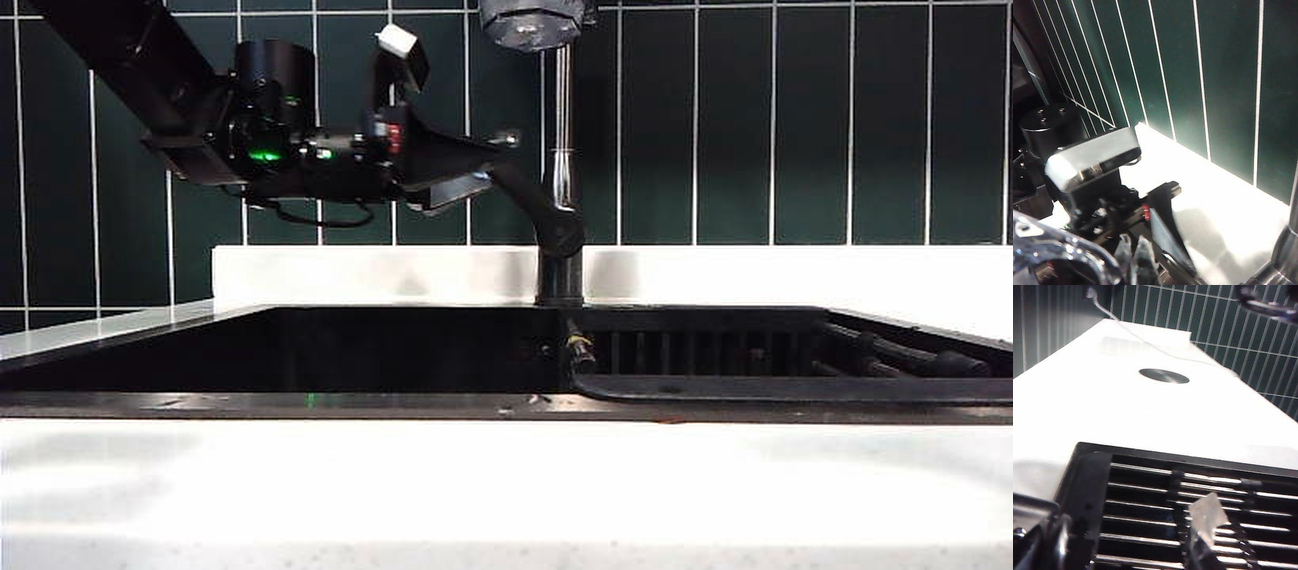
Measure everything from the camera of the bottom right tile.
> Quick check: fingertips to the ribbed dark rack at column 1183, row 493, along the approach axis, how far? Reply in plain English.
The fingertips would come level with the ribbed dark rack at column 1183, row 493 after a forward move of 23 cm.
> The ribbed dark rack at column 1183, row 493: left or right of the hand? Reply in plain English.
With the gripper as reference, the ribbed dark rack at column 1183, row 493 sits to the right.
